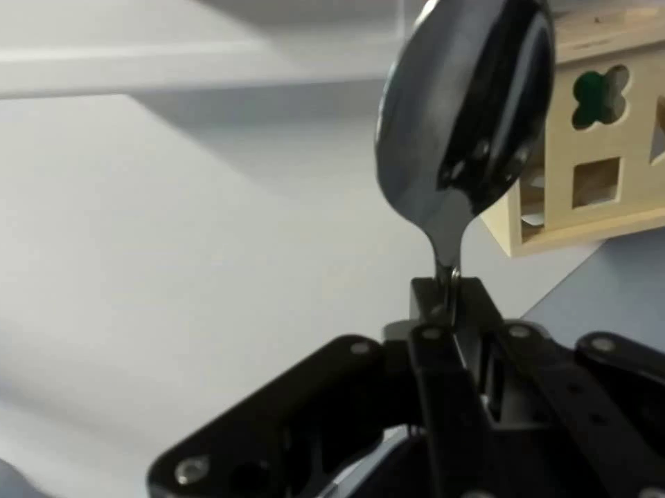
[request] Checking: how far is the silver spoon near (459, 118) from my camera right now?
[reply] The depth is 13.4 centimeters.
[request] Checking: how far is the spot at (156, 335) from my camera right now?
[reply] The depth is 55.3 centimeters.
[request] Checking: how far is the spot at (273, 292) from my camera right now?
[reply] The depth is 53.0 centimeters.
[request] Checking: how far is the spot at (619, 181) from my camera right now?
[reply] The depth is 34.9 centimeters.
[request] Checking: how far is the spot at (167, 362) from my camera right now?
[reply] The depth is 57.1 centimeters.
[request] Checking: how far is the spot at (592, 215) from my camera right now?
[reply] The depth is 36.1 centimeters.
